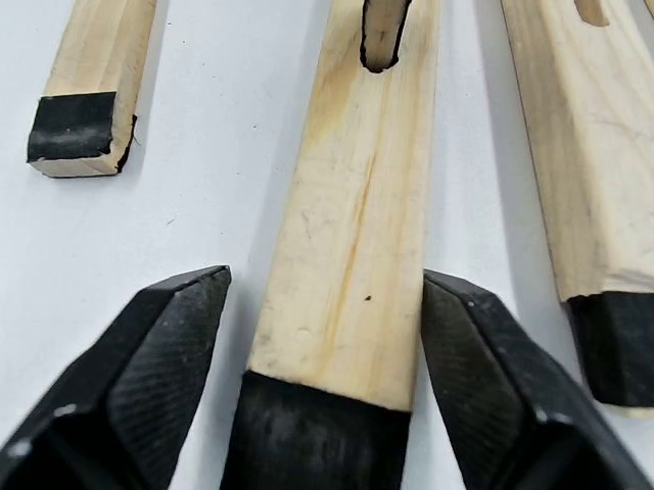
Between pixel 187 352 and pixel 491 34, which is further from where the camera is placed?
pixel 491 34

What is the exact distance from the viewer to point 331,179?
0.305 feet

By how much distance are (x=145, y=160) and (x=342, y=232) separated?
3.51 inches

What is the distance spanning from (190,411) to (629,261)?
118 mm

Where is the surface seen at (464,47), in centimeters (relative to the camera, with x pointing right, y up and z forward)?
(6.1, 9.3, 13.6)

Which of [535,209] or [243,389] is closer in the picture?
[243,389]

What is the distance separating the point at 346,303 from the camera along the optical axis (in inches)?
3.22

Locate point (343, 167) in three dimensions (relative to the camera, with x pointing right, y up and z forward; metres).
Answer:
(0.005, 0.028, 0.093)

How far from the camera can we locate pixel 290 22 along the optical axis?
142 millimetres

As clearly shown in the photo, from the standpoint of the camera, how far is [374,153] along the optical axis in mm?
93

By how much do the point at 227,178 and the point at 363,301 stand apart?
0.074 m

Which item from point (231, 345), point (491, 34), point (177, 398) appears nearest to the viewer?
point (177, 398)

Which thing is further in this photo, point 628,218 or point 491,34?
point 491,34

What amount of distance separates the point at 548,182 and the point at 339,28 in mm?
89

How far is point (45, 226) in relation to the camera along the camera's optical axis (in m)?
0.114

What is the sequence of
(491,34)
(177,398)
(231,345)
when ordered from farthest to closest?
(491,34) → (231,345) → (177,398)

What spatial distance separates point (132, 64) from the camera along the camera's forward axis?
12.5 cm

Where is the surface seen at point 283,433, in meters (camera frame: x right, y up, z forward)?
(-0.010, -0.040, 0.072)

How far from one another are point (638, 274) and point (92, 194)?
177 mm

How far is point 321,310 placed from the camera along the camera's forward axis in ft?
0.263

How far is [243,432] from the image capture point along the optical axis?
0.075 metres

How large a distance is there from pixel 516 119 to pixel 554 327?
0.271 feet

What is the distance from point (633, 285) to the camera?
0.081 m
